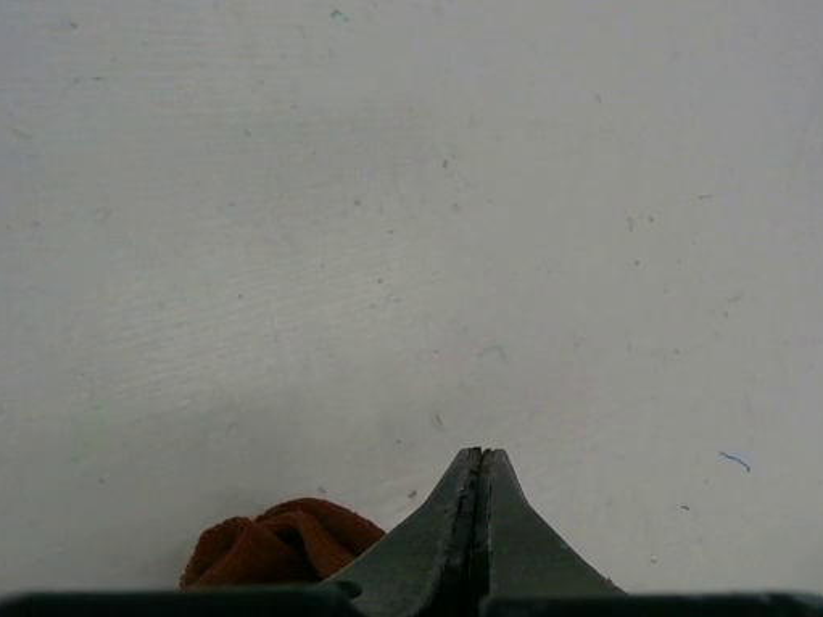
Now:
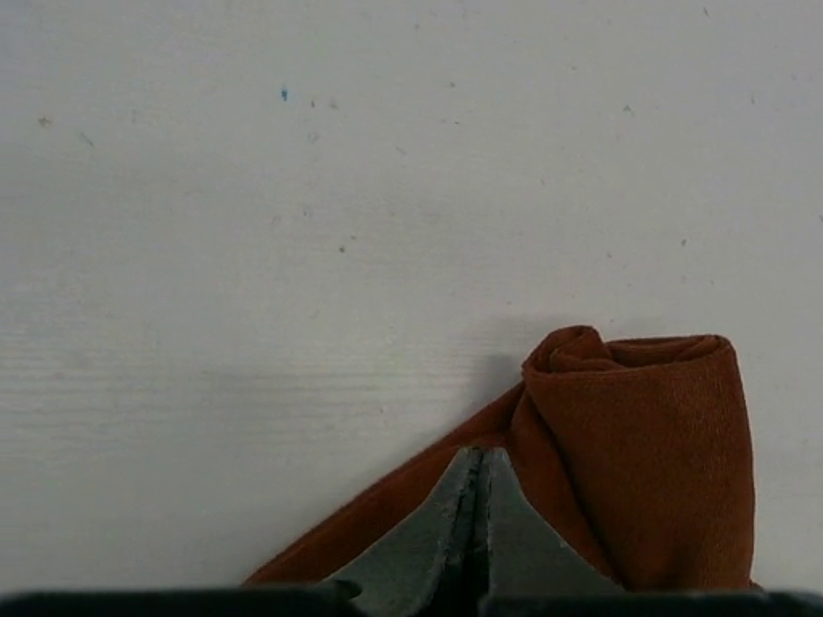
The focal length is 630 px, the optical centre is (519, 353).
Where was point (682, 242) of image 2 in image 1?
[443, 165]
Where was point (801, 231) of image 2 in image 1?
[578, 117]
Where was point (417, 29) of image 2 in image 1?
out of view
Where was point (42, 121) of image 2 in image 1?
out of view
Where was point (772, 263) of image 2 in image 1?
[554, 163]
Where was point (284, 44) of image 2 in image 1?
out of view
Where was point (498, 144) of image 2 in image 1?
[167, 97]
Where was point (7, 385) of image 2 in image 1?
out of view
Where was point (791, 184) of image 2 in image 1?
[557, 66]
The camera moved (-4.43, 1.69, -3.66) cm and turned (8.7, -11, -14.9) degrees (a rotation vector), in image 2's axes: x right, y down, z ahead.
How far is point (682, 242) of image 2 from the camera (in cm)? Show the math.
Match in image 1: (443, 165)
Lens distortion: small
With the camera's turn undone = (443, 165) rotated by (-8.7, 11, 14.9) degrees = (601, 267)
Parallax in x = 601 - 682 = -81 px
Pixels from centre = 601 - 519 = 82 px
Depth = (focal length · move right - pixels from centre · move ahead) / parallax = (630 · (-4.43) - 82 · (-3.66)) / (-81) = (-2790.9 - (-300.12)) / (-81) = -2490.78 / (-81) = 30.8 cm
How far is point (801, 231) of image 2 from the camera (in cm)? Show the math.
Match in image 1: (578, 117)
Lens distortion: small
With the camera's turn undone = (578, 117) rotated by (-8.7, 11, 14.9) degrees = (745, 251)
Parallax in x = 745 - 801 = -56 px
Pixels from centre = 745 - 519 = 226 px
Depth = (focal length · move right - pixels from centre · move ahead) / parallax = (630 · (-4.43) - 226 · (-3.66)) / (-56) = (-2790.9 - (-827.16)) / (-56) = -1963.74 / (-56) = 35.1 cm
